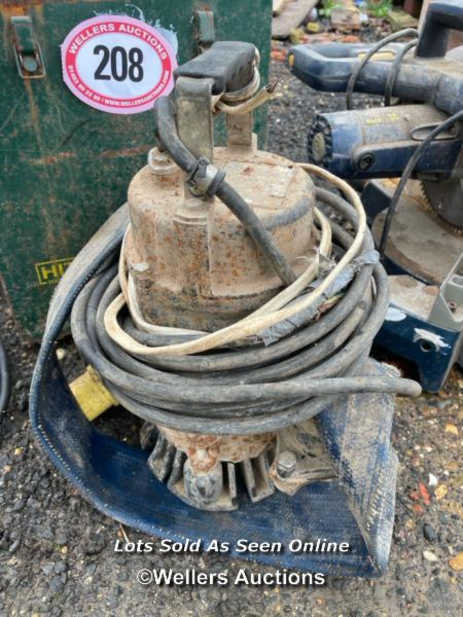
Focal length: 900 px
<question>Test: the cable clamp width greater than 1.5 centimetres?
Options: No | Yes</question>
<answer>Yes</answer>
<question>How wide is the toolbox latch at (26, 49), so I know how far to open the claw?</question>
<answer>3.1 centimetres</answer>
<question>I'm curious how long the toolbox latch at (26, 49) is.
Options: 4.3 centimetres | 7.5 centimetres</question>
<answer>7.5 centimetres</answer>
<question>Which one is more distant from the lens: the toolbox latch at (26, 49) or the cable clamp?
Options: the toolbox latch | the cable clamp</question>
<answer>the toolbox latch</answer>
